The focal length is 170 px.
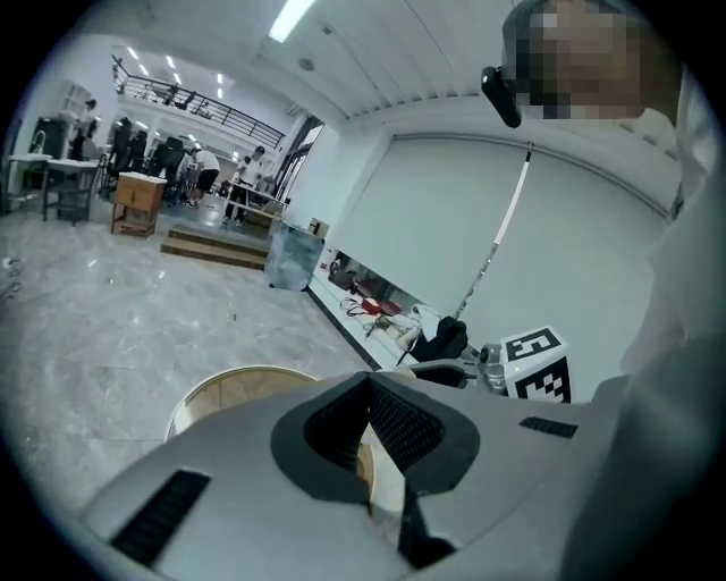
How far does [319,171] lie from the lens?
8.703ft

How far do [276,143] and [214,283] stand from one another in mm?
6859

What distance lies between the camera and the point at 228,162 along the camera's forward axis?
4.43 metres

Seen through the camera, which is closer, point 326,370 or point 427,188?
point 326,370

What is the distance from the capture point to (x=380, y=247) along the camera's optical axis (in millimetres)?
1880

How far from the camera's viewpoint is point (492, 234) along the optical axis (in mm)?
1197

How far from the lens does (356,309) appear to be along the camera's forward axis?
1.72m

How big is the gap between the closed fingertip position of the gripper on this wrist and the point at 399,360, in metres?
1.36

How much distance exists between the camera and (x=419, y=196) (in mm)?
1638

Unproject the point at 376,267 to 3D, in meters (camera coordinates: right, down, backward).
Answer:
(0.126, -0.253, -1.896)

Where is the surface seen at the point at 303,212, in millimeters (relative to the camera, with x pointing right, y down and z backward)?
(-1048, -1323, -2707)

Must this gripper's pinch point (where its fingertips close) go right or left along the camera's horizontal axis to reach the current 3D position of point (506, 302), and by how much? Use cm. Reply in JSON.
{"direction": "right", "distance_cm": 108.6}

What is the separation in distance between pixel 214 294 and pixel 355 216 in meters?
1.86

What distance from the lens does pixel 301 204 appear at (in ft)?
9.25

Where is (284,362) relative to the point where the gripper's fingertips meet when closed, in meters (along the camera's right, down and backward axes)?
(-0.590, 0.474, -1.013)

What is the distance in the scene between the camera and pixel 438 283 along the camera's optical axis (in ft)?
4.81

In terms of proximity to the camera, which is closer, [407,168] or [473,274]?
[473,274]

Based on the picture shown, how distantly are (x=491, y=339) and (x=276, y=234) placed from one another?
261.7cm

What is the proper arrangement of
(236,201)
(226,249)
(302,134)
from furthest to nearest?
(302,134), (236,201), (226,249)

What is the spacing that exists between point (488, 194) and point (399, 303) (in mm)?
1368

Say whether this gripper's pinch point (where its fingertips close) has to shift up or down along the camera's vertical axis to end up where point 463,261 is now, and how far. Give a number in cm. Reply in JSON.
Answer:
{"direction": "up", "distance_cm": 29.6}

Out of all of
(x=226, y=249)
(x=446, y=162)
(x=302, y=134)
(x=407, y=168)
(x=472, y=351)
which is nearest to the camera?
(x=472, y=351)

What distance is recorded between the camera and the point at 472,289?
50.77 inches

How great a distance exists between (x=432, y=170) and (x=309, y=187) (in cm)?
219.4

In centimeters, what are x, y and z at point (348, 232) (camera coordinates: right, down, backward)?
(-21.1, -77.2, -221.6)

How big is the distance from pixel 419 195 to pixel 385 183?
0.55 meters

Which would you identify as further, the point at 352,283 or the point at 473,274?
the point at 352,283
